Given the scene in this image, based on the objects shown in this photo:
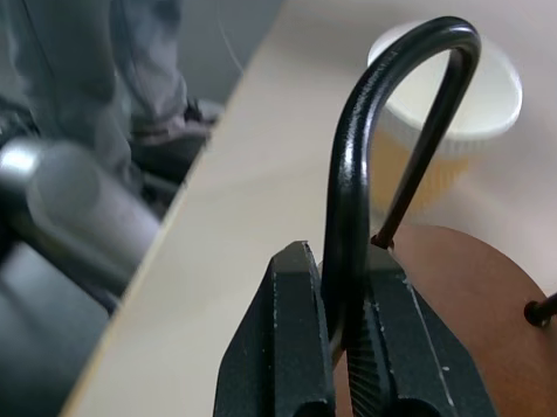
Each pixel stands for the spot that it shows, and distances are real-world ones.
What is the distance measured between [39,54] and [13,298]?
537mm

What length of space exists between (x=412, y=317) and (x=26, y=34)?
713mm

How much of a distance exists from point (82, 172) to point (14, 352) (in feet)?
2.186

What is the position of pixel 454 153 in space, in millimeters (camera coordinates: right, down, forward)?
(74, -23, 194)

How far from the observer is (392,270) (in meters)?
0.078

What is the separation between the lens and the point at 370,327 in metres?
0.068

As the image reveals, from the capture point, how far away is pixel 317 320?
6.8cm

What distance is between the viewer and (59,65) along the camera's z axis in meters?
0.686

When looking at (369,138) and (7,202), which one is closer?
(369,138)

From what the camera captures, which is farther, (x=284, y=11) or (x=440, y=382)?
(x=284, y=11)

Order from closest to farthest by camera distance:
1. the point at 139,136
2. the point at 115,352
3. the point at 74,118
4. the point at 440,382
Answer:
the point at 440,382
the point at 115,352
the point at 74,118
the point at 139,136

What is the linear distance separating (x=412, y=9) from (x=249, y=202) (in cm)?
21.8

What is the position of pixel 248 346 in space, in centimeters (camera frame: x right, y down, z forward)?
(-0.4, 2.0, 6.8)

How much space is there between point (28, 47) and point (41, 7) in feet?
0.280

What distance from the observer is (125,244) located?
42.6cm

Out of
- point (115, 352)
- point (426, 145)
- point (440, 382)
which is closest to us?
point (440, 382)

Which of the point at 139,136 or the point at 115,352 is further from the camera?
the point at 139,136

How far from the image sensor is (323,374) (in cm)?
6.0

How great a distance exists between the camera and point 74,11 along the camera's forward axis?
23.90 inches

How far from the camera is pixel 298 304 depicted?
70mm

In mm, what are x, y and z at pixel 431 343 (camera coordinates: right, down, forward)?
(22, 19, 65)

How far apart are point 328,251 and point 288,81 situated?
258 mm

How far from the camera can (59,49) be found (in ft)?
2.159
